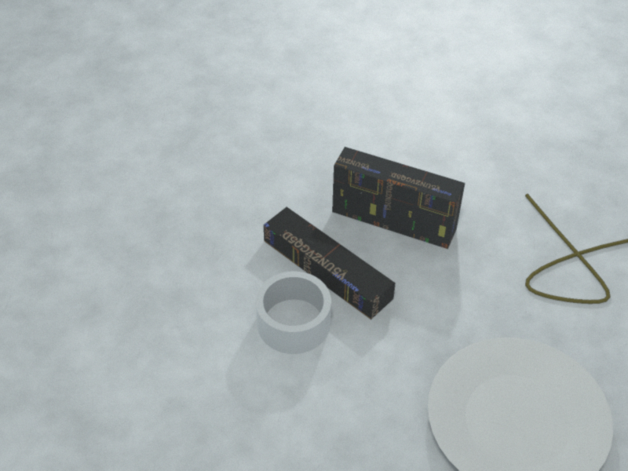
Prompt: Camera-to-box at pixel (396, 197) range? Use m. No need to be exact. Return JSON.
Response: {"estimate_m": 1.3}

Prompt: Along the viewing direction, how far away is the surface at (9, 353)? Use m. No need to be exact. Return JSON.
Response: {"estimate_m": 1.2}

Prompt: Find the depth of the surface at (537, 407). Use m. No need to be exact. Return JSON.
Response: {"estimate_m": 1.2}

Prompt: Please estimate how far the box at pixel (396, 197) lies from the surface at (616, 307). Use m. No need to be exact. Return JSON.
Response: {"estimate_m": 0.3}

